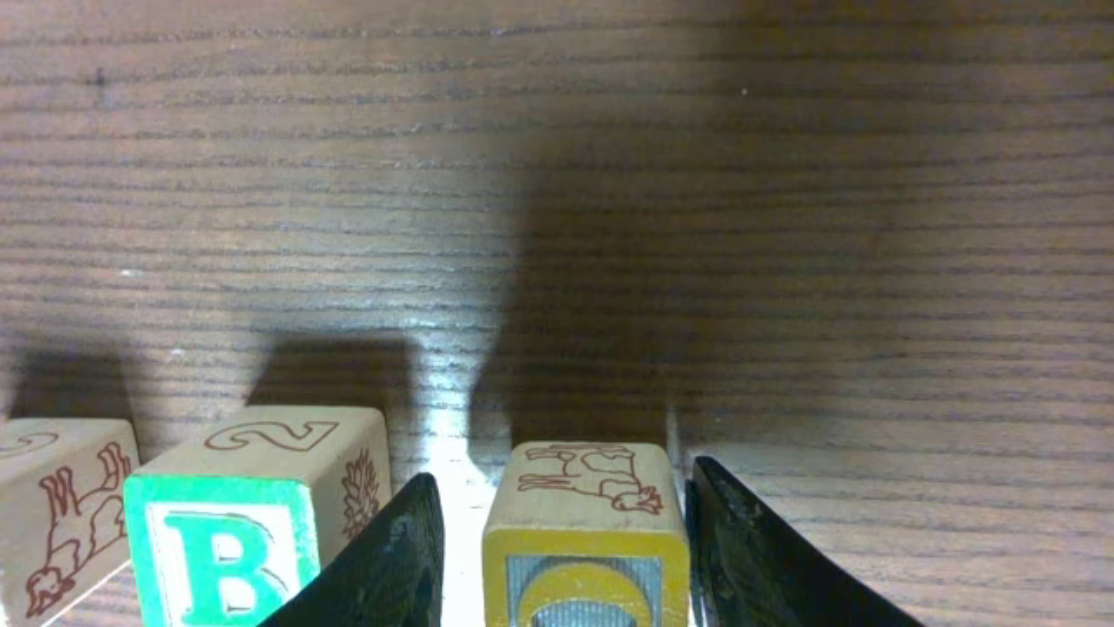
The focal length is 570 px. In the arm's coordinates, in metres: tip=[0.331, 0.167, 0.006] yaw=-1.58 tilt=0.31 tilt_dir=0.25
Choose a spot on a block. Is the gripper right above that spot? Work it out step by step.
Block: pixel (585, 546)
Where the gripper would land: (550, 518)
Gap right in the picture: about 0.007 m
Gap up in the picture: about 0.004 m
Picture right, in the arm's axes = (cos(yaw), sin(yaw)) = (cos(-1.58), sin(-1.58)) = (-0.009, -1.000)
Picture up, in the arm's axes = (-sin(yaw), cos(yaw)) = (1.000, -0.009)
Move = gap right * picture right + gap up * picture up = 0.007 * (-0.009, -1.000) + 0.004 * (1.000, -0.009) = (0.004, -0.007) m
New position = tip + move = (0.331, 0.167) + (0.004, -0.007) = (0.335, 0.160) m
Distance to move = sqrt(0.004^2 + (-0.007)^2) = 0.008 m
Lined up (within 0.02 m)? 0.008 < 0.02, so yes
